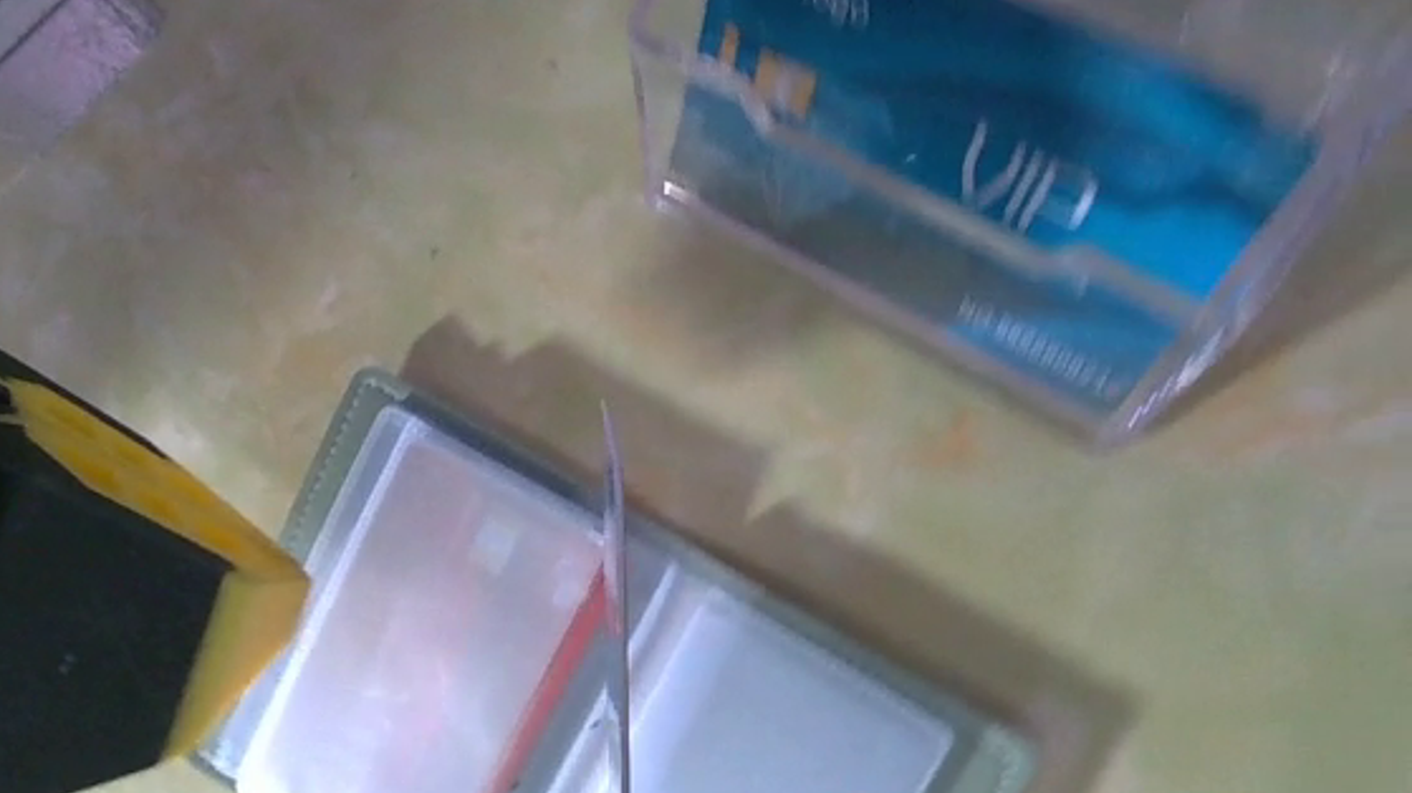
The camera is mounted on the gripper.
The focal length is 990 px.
Tell me the actual length of the blue VIP card. Measure in cm. Just the number.
Answer: 9
